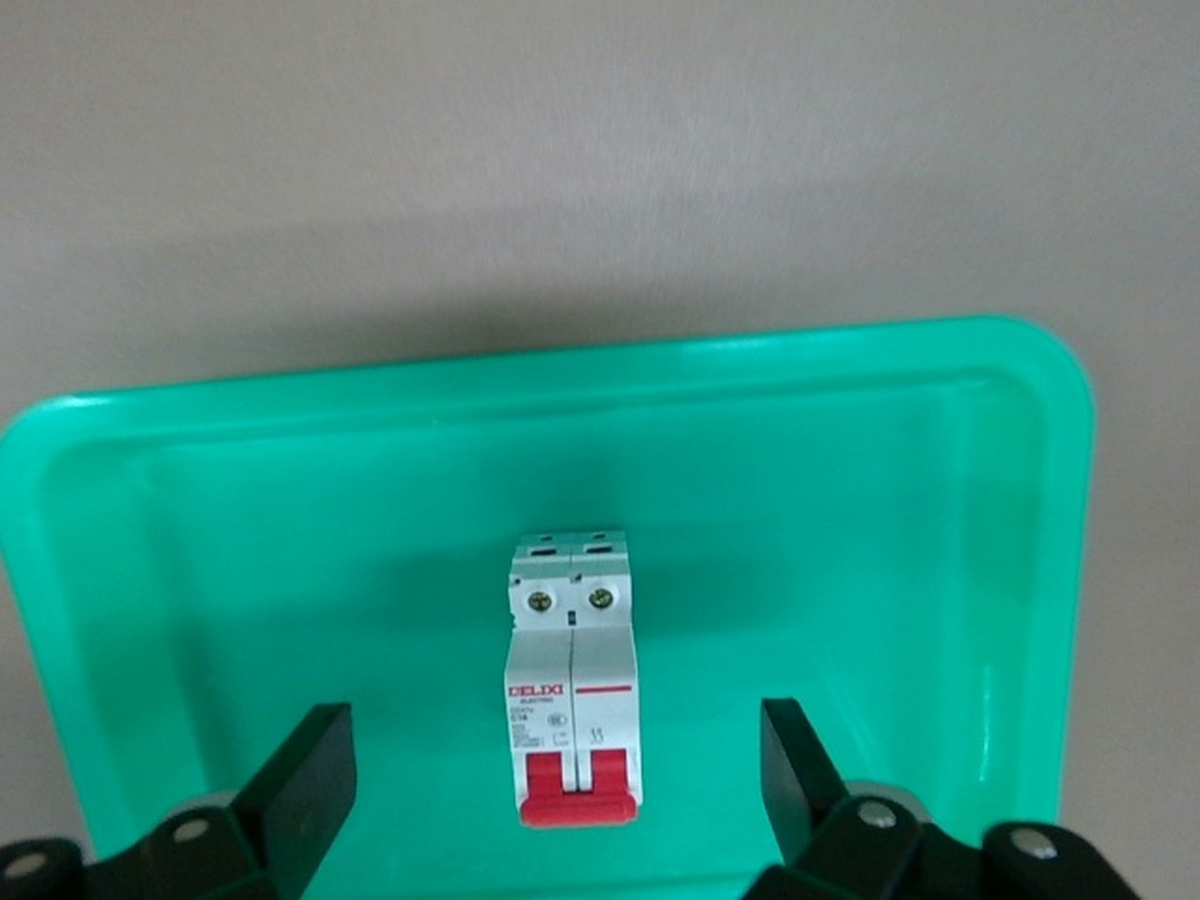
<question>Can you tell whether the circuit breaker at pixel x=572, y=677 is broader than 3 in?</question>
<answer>no</answer>
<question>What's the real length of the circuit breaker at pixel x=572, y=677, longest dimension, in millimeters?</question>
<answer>around 86 mm</answer>
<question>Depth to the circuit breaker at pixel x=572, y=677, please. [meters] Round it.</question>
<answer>around 0.19 m</answer>
